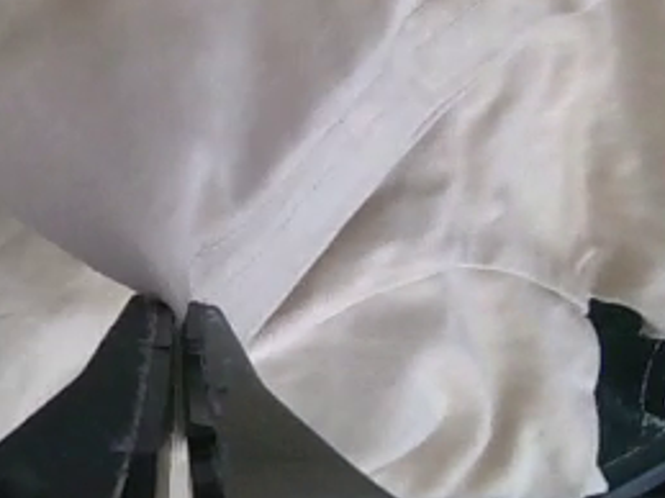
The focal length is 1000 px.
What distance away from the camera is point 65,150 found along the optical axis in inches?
6.75

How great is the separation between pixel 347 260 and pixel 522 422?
0.277 feet

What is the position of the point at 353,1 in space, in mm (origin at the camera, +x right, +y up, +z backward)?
(4, 52, -212)

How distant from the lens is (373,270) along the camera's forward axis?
0.772ft

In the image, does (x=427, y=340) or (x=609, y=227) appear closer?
(x=427, y=340)

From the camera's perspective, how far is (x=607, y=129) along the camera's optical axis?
28.6 centimetres

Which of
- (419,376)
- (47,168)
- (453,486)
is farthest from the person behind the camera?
(453,486)

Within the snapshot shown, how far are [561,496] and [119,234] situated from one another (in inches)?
7.03

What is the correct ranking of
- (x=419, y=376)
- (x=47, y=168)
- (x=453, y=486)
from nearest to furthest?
(x=47, y=168)
(x=419, y=376)
(x=453, y=486)

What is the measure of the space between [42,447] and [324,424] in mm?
150

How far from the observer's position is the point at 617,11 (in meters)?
0.271

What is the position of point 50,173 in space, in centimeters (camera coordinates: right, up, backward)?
(-4.9, 1.3, -17.0)

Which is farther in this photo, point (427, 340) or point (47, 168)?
point (427, 340)

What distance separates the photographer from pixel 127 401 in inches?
3.95

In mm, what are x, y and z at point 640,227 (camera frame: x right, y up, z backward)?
(84, 6, -290)

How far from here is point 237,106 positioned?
0.194m

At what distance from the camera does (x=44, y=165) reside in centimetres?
17.0

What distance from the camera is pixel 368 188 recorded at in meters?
0.230

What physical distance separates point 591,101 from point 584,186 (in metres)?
0.026

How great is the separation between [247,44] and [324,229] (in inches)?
1.75

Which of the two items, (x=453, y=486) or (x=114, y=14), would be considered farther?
(x=453, y=486)

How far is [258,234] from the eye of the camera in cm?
20.0

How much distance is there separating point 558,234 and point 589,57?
53 mm
